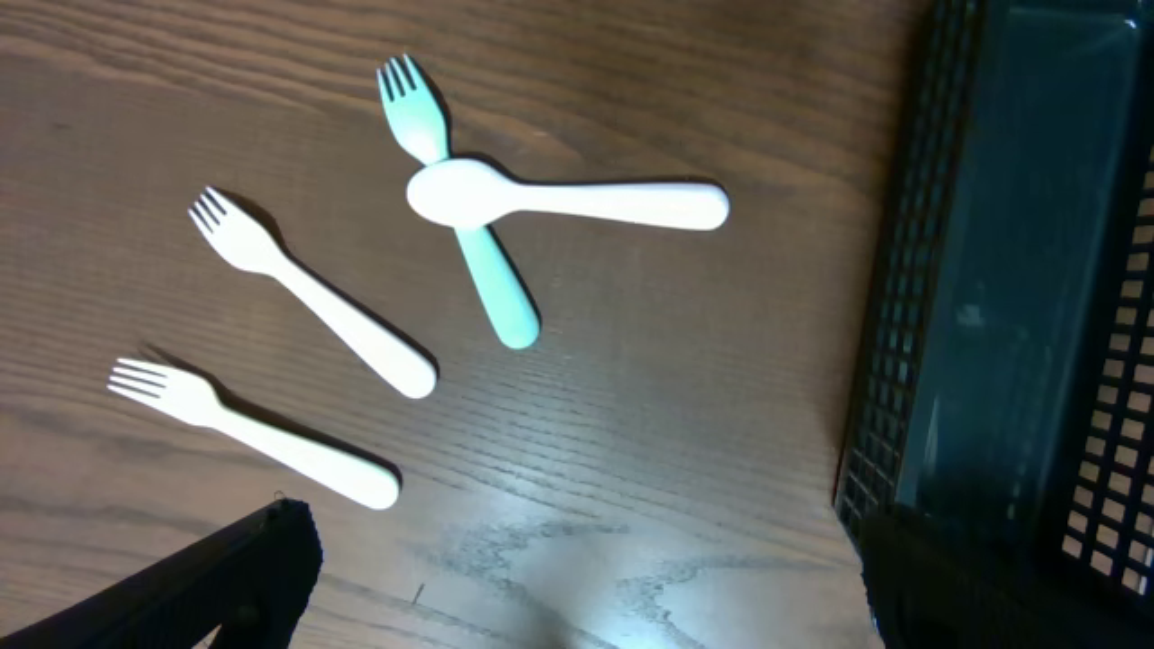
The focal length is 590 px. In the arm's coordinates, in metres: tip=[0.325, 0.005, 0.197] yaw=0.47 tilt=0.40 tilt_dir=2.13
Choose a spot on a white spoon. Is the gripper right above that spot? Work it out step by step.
White spoon: pixel (462, 195)
Going straight down, the gripper lands at: (596, 367)
Offset right in the image ≈ -0.067 m
Offset up in the image ≈ 0.087 m
Image right, in the arm's axes = (cos(yaw), sin(yaw)) = (cos(0.47), sin(0.47)) = (0.892, 0.453)
Image up, in the arm's axes = (-sin(yaw), cos(yaw)) = (-0.453, 0.892)
Move = offset right * image right + offset up * image up = -0.067 * (0.892, 0.453) + 0.087 * (-0.453, 0.892) = (-0.099, 0.047) m
Goal = tip + move = (0.325, 0.005) + (-0.099, 0.047) = (0.226, 0.052) m
Distance to move = sqrt((-0.099)^2 + 0.047^2) = 0.110 m
Lined up (within 0.02 m)? 0.110 >= 0.02, so no
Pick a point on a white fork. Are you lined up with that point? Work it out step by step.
White fork: pixel (242, 242)
Going straight down, the gripper lands at: (596, 367)
Offset right in the image ≈ -0.185 m
Offset up in the image ≈ 0.064 m
Image right, in the arm's axes = (cos(yaw), sin(yaw)) = (cos(0.47), sin(0.47)) = (0.892, 0.453)
Image up, in the arm's axes = (-sin(yaw), cos(yaw)) = (-0.453, 0.892)
Move = offset right * image right + offset up * image up = -0.185 * (0.892, 0.453) + 0.064 * (-0.453, 0.892) = (-0.194, -0.027) m
Goal = tip + move = (0.325, 0.005) + (-0.194, -0.027) = (0.131, -0.022) m
Distance to move = sqrt((-0.194)^2 + (-0.027)^2) = 0.196 m
Lined up (within 0.02 m)? 0.196 >= 0.02, so no
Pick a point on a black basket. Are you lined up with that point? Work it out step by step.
Black basket: pixel (999, 440)
Going straight down, the gripper lands at: (596, 367)
Offset right in the image ≈ 0.199 m
Offset up in the image ≈ -0.033 m
Image right, in the arm's axes = (cos(yaw), sin(yaw)) = (cos(0.47), sin(0.47)) = (0.892, 0.453)
Image up, in the arm's axes = (-sin(yaw), cos(yaw)) = (-0.453, 0.892)
Move = offset right * image right + offset up * image up = 0.199 * (0.892, 0.453) + (-0.033) * (-0.453, 0.892) = (0.192, 0.061) m
Goal = tip + move = (0.325, 0.005) + (0.192, 0.061) = (0.517, 0.066) m
Distance to move = sqrt(0.192^2 + 0.061^2) = 0.201 m
Lined up (within 0.02 m)? 0.201 >= 0.02, so no
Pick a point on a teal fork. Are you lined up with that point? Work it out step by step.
Teal fork: pixel (415, 116)
Going straight down, the gripper lands at: (596, 367)
Offset right in the image ≈ -0.090 m
Offset up in the image ≈ 0.125 m
Image right, in the arm's axes = (cos(yaw), sin(yaw)) = (cos(0.47), sin(0.47)) = (0.892, 0.453)
Image up, in the arm's axes = (-sin(yaw), cos(yaw)) = (-0.453, 0.892)
Move = offset right * image right + offset up * image up = -0.090 * (0.892, 0.453) + 0.125 * (-0.453, 0.892) = (-0.137, 0.071) m
Goal = tip + move = (0.325, 0.005) + (-0.137, 0.071) = (0.188, 0.076) m
Distance to move = sqrt((-0.137)^2 + 0.071^2) = 0.154 m
Lined up (within 0.02 m)? 0.154 >= 0.02, so no
